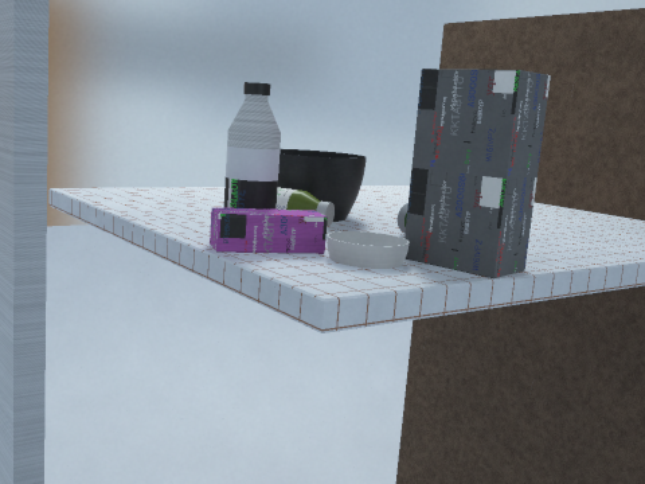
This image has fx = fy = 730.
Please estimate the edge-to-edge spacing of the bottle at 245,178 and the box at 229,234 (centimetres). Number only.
0.8

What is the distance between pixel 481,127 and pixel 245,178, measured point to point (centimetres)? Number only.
25.8

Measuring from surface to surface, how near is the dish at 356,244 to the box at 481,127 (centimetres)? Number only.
0.7

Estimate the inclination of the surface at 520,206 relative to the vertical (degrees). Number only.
0

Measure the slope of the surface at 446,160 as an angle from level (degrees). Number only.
90

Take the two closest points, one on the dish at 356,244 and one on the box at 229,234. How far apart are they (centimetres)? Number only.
0.5

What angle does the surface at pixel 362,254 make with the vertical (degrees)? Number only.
10

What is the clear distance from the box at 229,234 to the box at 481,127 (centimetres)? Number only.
8.6

